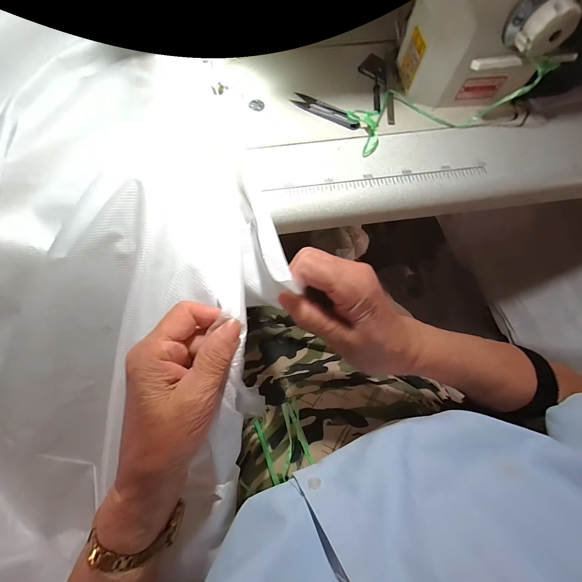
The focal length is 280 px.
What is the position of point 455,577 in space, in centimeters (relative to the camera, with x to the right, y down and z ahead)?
(8.0, 14.0, 13.8)

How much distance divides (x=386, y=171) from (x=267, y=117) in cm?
17.2

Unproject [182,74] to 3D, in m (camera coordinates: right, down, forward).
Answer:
(-0.136, -0.272, 0.355)

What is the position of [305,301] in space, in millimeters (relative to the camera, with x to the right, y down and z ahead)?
(11, 7, 209)

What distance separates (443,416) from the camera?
0.740 ft

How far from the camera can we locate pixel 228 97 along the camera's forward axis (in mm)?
375

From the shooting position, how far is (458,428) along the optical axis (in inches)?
8.33

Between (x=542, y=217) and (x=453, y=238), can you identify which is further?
(x=453, y=238)

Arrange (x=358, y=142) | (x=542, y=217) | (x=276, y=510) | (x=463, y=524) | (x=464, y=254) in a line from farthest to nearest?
1. (x=464, y=254)
2. (x=542, y=217)
3. (x=358, y=142)
4. (x=276, y=510)
5. (x=463, y=524)

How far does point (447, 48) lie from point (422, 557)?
1.522ft

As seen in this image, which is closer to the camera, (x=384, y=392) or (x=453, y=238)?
(x=384, y=392)

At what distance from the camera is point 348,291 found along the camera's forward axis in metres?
0.19

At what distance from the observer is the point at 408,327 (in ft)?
0.76

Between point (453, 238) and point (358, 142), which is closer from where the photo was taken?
point (358, 142)

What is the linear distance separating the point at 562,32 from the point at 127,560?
0.56 meters

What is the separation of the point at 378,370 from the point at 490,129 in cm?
36.0

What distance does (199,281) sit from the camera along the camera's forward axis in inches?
9.46

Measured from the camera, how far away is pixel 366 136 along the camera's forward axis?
0.36 metres

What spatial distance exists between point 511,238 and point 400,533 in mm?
634

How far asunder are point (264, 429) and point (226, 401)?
0.497ft

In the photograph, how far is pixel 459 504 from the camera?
0.17m

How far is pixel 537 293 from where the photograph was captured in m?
0.54

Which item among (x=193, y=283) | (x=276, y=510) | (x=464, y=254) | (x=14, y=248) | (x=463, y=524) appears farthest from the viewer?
(x=464, y=254)
